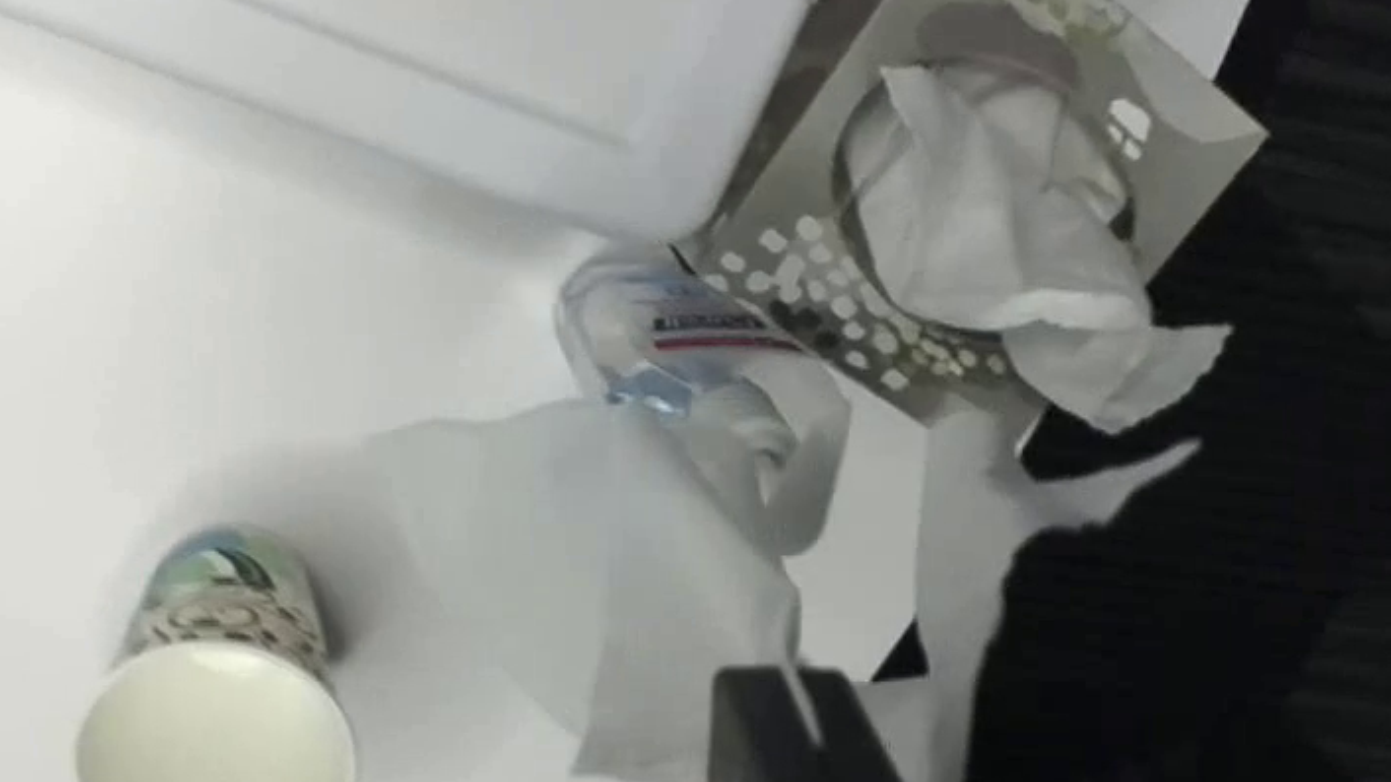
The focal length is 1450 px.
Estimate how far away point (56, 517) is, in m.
0.519
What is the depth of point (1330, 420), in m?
1.427
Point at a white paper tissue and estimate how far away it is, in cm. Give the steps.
Pixel: (988, 186)
Opposite edges: (917, 313), (1119, 175)
Apparent span = sqrt((1119 - 917)**2 + (313 - 175)**2) = 245 px
Real span ~ 6.5 cm
Distance = focal length * real span / apparent span = 1450 * 6.5 / 245 = 38.5 cm
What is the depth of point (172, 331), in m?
0.493
